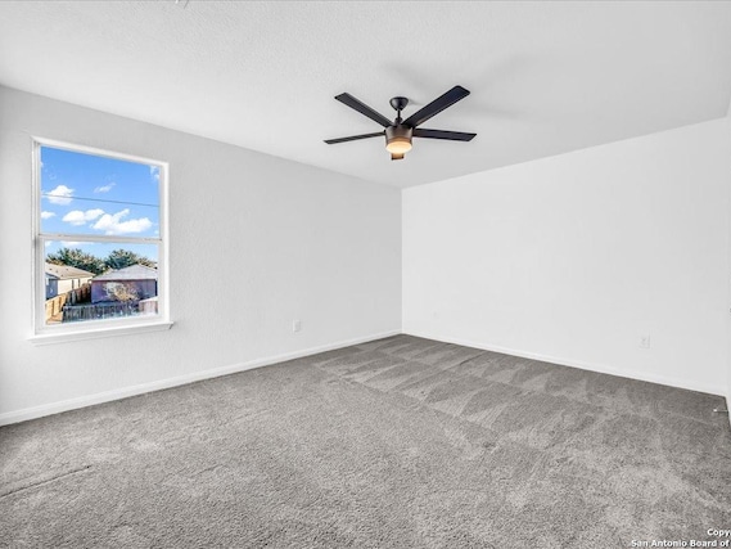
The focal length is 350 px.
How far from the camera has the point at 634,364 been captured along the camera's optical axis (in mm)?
3425

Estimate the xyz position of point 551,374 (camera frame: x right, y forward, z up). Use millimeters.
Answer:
(1877, 3544, -1008)

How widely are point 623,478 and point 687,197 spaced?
262 centimetres

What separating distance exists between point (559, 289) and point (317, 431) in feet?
9.96

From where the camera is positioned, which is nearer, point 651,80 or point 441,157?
point 651,80

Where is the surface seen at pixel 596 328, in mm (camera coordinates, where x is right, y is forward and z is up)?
(2405, 3656, -560)

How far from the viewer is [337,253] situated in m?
4.67

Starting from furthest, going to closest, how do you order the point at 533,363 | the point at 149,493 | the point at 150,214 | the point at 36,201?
the point at 533,363
the point at 150,214
the point at 36,201
the point at 149,493

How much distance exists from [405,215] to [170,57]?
387 centimetres

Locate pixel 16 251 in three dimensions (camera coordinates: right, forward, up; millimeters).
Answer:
(-2497, 2558, 165)

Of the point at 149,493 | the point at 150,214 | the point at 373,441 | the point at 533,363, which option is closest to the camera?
the point at 149,493

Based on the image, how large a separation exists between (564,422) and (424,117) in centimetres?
233

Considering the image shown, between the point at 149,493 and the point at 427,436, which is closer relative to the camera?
the point at 149,493

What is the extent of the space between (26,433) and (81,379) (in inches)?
19.2

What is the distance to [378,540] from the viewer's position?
1462mm

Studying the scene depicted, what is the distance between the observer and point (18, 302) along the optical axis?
257 cm

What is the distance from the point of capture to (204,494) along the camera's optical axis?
69.7 inches

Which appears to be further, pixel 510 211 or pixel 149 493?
pixel 510 211

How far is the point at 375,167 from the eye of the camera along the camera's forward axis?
14.4 ft

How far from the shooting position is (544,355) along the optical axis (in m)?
4.03

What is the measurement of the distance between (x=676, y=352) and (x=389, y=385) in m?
2.62

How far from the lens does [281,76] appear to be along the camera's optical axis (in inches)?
91.4

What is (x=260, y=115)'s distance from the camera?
9.54ft
